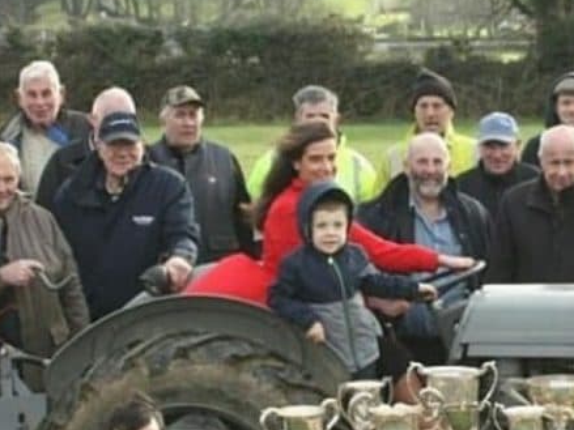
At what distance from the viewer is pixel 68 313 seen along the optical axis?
584 cm

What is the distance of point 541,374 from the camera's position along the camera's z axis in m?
5.26

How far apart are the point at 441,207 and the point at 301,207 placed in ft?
3.34

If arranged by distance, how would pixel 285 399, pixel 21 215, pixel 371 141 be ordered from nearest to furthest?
pixel 285 399
pixel 21 215
pixel 371 141

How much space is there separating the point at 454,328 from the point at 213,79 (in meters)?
22.5

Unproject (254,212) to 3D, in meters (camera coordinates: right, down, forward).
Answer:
(-0.10, -0.01, 5.41)

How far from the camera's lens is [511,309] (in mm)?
5250

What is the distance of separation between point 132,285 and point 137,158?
466 mm

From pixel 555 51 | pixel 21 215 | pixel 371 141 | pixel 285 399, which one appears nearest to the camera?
pixel 285 399

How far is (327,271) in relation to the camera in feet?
16.6

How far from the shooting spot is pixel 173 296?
17.1 feet

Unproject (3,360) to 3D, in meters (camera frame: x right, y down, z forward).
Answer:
(-0.90, 0.46, 5.39)

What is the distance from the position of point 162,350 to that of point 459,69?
22.5 meters

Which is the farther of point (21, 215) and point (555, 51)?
point (555, 51)

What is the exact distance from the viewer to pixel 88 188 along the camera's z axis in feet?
20.2

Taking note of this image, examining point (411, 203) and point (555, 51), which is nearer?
point (411, 203)

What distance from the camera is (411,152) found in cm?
593

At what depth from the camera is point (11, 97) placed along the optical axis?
27.3 m

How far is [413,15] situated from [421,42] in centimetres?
391

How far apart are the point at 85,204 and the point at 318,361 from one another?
4.82 ft

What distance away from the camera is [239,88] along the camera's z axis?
2766cm

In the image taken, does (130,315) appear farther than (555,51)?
No

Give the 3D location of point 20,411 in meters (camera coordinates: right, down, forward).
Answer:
(-0.85, 0.62, 5.37)
